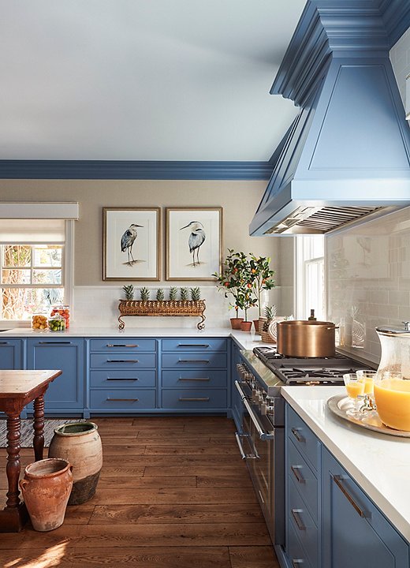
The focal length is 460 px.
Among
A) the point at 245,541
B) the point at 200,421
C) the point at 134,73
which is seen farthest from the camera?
the point at 200,421

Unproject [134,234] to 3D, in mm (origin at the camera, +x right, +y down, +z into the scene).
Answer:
(-790, -552, 5203)

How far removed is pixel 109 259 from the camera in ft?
17.1

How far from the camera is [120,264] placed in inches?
205

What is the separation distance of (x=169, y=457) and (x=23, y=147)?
3291mm

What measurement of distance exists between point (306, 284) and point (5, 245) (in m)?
3.40

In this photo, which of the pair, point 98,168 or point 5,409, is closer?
point 5,409

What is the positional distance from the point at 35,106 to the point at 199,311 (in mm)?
2586

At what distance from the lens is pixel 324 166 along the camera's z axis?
6.62ft

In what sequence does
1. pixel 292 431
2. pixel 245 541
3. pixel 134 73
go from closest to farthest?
pixel 292 431 < pixel 245 541 < pixel 134 73

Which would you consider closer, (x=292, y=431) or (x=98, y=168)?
(x=292, y=431)

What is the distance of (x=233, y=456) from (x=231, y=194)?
113 inches

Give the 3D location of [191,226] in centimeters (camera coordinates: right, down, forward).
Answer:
(-15, -65, 521)

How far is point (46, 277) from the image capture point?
5309 millimetres

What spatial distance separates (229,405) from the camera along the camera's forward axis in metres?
4.60

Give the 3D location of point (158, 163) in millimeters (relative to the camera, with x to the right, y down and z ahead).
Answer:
(-514, -1318, 5094)

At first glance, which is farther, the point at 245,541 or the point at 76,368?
the point at 76,368

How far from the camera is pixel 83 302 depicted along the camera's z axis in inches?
206

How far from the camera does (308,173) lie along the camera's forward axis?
6.58 ft

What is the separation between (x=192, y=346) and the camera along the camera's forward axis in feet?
15.1

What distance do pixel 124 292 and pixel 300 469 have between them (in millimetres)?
3661

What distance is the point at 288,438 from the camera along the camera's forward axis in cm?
209

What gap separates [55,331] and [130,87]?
8.78ft
